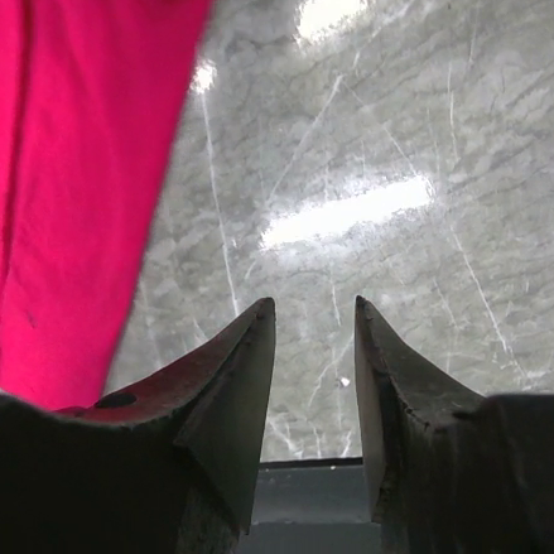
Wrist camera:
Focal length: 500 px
How far away from the fingertips is the pink cloth at 66,56 (centimetres)?
Answer: ~25.3cm
